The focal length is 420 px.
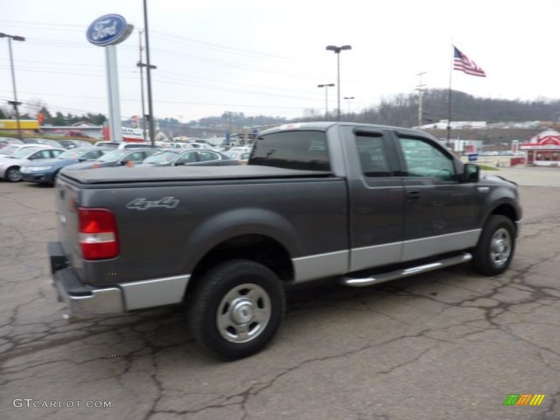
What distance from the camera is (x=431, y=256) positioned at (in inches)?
186

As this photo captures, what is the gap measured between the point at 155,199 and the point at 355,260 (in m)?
1.99

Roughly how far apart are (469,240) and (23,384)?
4.69m

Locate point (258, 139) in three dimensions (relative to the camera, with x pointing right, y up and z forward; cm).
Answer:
(-27, 90, 533)

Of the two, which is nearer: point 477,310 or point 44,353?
point 44,353

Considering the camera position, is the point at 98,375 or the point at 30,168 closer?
the point at 98,375

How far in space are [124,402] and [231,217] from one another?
147 centimetres

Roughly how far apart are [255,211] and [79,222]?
126cm

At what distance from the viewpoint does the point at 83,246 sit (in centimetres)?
281

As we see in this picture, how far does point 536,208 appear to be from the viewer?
11820mm

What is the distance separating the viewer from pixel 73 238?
10.1 feet

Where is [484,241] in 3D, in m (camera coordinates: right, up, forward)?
(2.54, -0.40, 5.21)

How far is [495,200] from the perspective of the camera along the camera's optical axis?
525cm

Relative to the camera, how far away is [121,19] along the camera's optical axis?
3269 centimetres

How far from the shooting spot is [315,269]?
3.76 meters

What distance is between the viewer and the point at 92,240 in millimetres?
2797

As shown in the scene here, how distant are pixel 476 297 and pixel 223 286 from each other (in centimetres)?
308

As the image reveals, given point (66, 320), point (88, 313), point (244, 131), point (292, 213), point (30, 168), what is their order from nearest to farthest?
point (88, 313) < point (292, 213) < point (66, 320) < point (30, 168) < point (244, 131)

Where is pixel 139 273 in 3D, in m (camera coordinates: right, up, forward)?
(-0.98, -0.44, 2.93)

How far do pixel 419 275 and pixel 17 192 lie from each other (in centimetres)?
1396

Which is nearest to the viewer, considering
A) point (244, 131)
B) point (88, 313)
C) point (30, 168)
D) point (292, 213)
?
point (88, 313)

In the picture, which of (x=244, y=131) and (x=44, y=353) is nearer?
(x=44, y=353)

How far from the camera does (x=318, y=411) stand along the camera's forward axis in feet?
8.95
